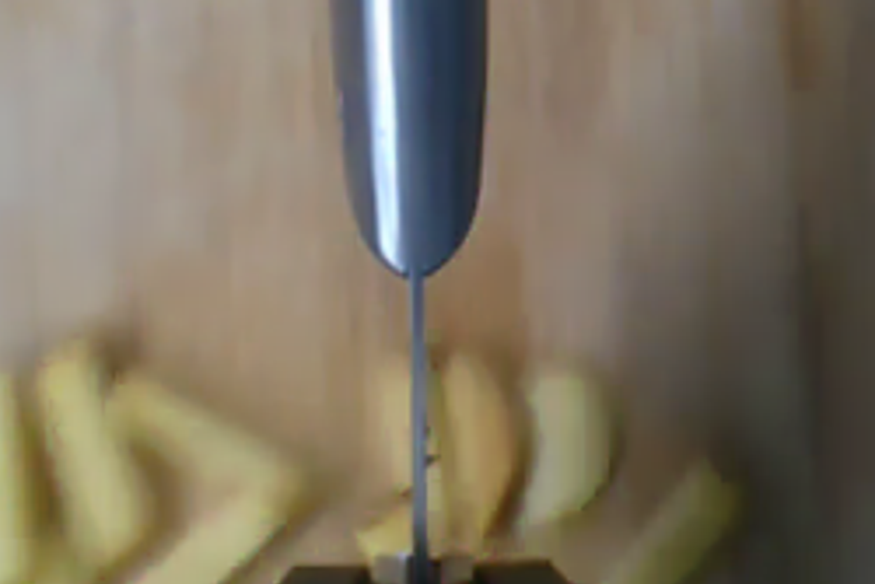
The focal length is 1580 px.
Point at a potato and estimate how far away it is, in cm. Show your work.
Position in the image: (103, 491)
Opposite edges: (53, 363), (124, 560)
Span in pixels = √((124 - 53)² + (560 - 363)²) = 209 px
Physical span ≈ 4.2 cm
Distance = focal length × physical span / span in pixels = 1580 × 4.2 / 209 = 31.8 cm
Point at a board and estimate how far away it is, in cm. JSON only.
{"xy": [726, 246], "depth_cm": 32.6}
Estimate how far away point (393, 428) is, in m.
0.322
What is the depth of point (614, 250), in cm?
32.5
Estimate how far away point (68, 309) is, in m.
0.321
